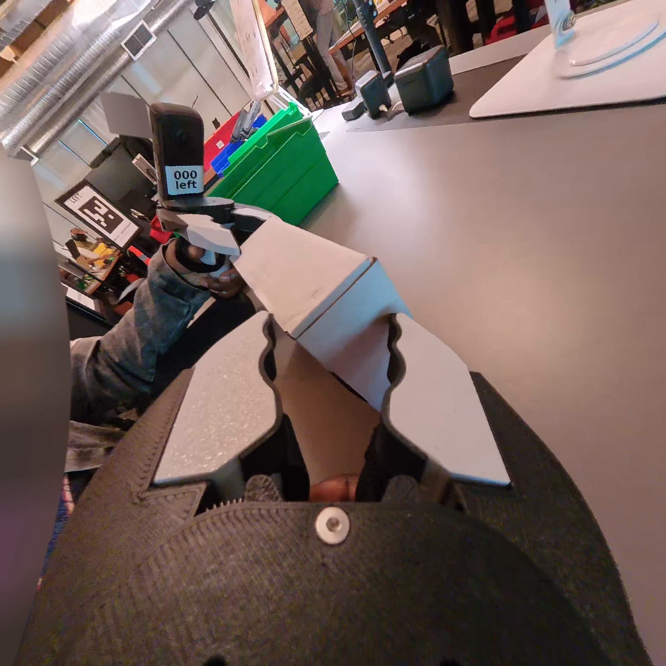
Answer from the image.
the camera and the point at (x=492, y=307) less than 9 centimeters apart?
No.
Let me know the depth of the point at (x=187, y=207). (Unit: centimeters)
28.1 centimeters.
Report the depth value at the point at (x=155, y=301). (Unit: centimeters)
37.0 centimeters.
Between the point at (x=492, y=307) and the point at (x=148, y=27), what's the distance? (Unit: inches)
297.7 inches.
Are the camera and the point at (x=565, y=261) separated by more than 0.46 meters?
No.
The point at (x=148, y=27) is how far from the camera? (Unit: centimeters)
471.4 centimeters.
